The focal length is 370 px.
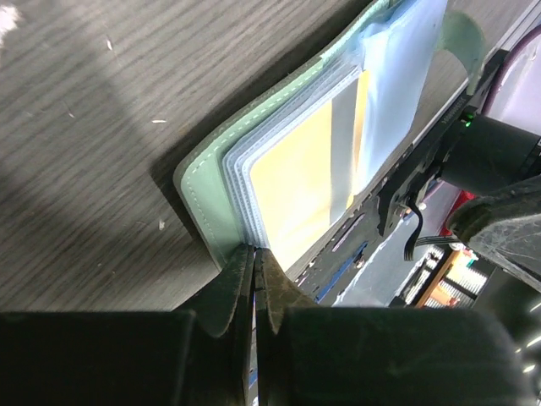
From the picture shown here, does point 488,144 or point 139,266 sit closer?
point 139,266

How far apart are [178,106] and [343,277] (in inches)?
9.45

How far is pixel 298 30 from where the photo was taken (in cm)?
11.1

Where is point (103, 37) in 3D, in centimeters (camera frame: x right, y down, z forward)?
(-3.2, -3.1, 6.8)

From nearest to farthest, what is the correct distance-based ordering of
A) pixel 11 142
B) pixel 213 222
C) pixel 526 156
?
pixel 11 142
pixel 213 222
pixel 526 156

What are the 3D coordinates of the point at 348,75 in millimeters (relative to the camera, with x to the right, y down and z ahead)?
(26, -42, 121)

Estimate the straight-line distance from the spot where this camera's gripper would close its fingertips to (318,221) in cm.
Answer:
3.6

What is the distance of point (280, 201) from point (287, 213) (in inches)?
0.43

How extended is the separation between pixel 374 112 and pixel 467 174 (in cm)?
18.1

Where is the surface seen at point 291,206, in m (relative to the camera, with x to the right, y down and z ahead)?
(0.008, 0.001, 0.137)

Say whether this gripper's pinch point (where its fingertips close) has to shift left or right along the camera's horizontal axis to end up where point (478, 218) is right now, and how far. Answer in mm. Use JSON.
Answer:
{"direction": "right", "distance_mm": 75}

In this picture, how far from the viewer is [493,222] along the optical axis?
117 mm

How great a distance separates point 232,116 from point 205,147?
0.013 meters

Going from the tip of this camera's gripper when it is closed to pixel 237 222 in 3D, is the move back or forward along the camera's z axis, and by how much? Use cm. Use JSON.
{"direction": "back", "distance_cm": 2.5}

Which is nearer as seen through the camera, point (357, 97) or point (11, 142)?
point (11, 142)

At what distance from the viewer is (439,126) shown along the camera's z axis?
291mm

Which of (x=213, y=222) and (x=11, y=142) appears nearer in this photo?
(x=11, y=142)

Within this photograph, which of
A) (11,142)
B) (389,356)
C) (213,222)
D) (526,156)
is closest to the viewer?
(389,356)

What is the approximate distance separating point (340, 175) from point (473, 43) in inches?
4.97

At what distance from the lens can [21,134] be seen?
65 millimetres

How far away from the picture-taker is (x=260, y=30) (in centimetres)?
9.9

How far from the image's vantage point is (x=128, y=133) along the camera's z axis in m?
0.083

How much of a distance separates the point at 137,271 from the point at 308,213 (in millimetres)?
73

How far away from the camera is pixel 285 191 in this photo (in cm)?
12.9

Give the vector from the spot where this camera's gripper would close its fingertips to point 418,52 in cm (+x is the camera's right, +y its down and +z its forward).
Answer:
(7.2, -8.4, 1.1)

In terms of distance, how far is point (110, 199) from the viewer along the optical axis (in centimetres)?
8.8

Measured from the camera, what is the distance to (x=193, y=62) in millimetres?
87
